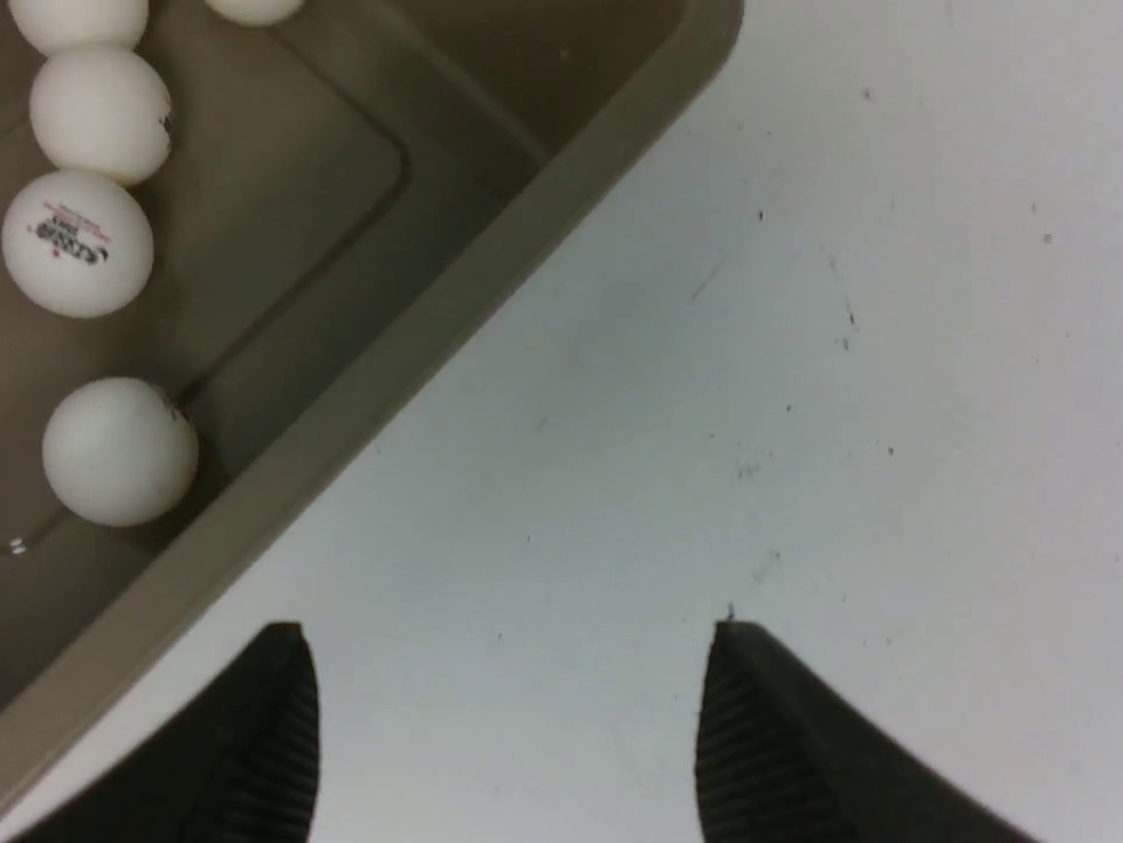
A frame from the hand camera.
Width-wise, one of the table tennis balls comes in at 38 mm.
From the viewpoint of this photo, the table tennis balls are 274 mm away.
